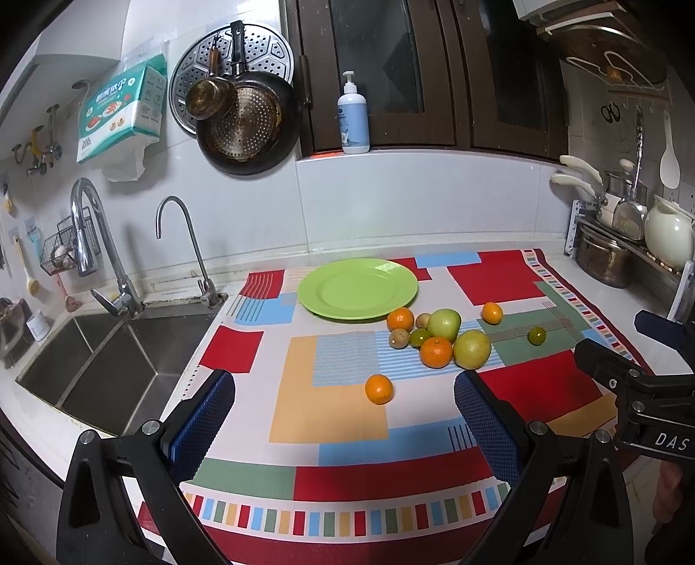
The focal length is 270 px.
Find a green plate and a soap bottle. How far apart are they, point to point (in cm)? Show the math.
Green plate: pixel (351, 289), depth ≈ 50.3 cm
Soap bottle: pixel (353, 122), depth ≈ 45.5 cm
Offset in the image plane ≈ 33.5 cm
Depth offset = 50.3 - 45.5 = 4.8 cm
Straight-line distance = √(offset in the image plane² + depth offset²) = √(33.5² + 4.8²) = 33.8 cm
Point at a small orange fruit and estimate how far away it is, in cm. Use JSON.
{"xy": [438, 350], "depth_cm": 30.6}
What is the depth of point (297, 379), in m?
0.33
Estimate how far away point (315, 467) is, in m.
0.22
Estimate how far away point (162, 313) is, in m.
0.55
